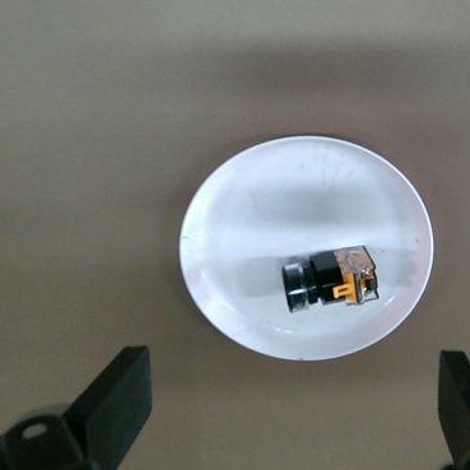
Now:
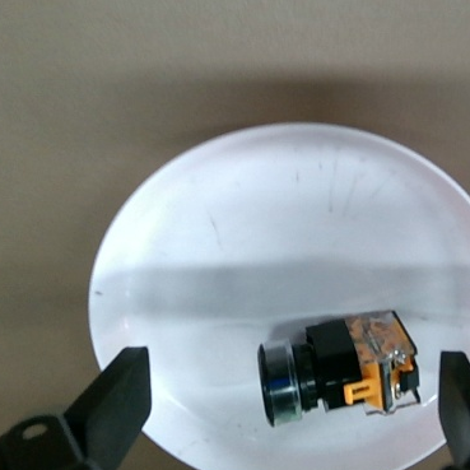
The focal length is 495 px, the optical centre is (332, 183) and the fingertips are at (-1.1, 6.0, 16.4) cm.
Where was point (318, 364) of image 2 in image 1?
[318, 276]
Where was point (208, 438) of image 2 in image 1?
[249, 328]
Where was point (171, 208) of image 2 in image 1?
[226, 185]
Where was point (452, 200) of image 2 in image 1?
[398, 180]
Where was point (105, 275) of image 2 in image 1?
[188, 227]
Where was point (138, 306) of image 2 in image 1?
[207, 245]
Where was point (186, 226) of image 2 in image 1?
[235, 196]
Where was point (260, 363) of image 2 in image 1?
[283, 277]
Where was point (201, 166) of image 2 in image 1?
[244, 161]
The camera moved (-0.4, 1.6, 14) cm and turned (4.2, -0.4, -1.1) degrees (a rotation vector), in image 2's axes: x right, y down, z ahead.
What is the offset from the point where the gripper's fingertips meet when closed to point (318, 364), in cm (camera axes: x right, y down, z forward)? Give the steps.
Same point in image 1: (318, 276)
Lens distortion: small
Without the rotation = (318, 276) rotated by (-4.2, 0.4, 1.1) degrees = (319, 314)
Disparity in y = 314 - 364 = -50 px
Pixels from centre = 314 - 183 = 131 px
Depth = (focal length × move down - pixels from centre × move ahead) / disparity = (495 × 1.6 - 131 × 14) / (-50) = (792 - 1834) / (-50) = -1042 / (-50) = 20.8 cm
Right of the camera = (x - centre x) × depth / focal length = (318 - 332) × 20.8 / 495 = -0.6 cm
Down from the camera = (y - centre y) × depth / focal length = (364 - 183) × 20.8 / 495 = 7.6 cm
From the fingertips = (right, down, depth) - fingertips = (-0.6, 7.6, 20.8) - (-1.1, 6.0, 16.4) = (0.5, 1.6, 4.4) cm
Would closing now pinch that exact spot? no
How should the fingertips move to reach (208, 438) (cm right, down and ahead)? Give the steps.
Same point in image 1: (249, 328)
Lens distortion: small
Without the rotation = (249, 328) rotated by (-4.2, 0.4, 1.1) degrees = (247, 366)
Disparity in y = 366 - 438 = -72 px
Pixels from centre = 366 - 183 = 183 px
Depth = (focal length × move down - pixels from centre × move ahead) / disparity = (495 × 1.6 - 183 × 14) / (-72) = (792 - 2562) / (-72) = -1770 / (-72) = 24.6 cm
Right of the camera = (x - centre x) × depth / focal length = (208 - 332) × 24.6 / 495 = -6.2 cm
Down from the camera = (y - centre y) × depth / focal length = (438 - 183) × 24.6 / 495 = 12.7 cm
From the fingertips = (right, down, depth) - fingertips = (-6.2, 12.7, 24.6) - (-1.1, 6.0, 16.4) = (-5.1, 6.7, 8.2) cm
Would closing now pinch that exact spot? no
